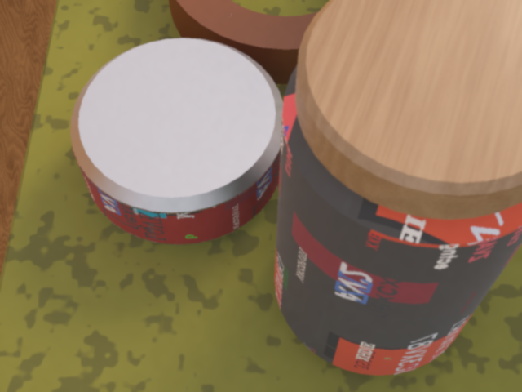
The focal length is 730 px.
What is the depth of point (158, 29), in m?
0.353
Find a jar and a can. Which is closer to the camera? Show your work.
Jar: pixel (398, 176), depth ≈ 15.8 cm
Can: pixel (179, 140), depth ≈ 27.8 cm
Comparison: 15.8 < 27.8
Closer to the camera: jar
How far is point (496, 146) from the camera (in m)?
0.161
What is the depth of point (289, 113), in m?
0.188
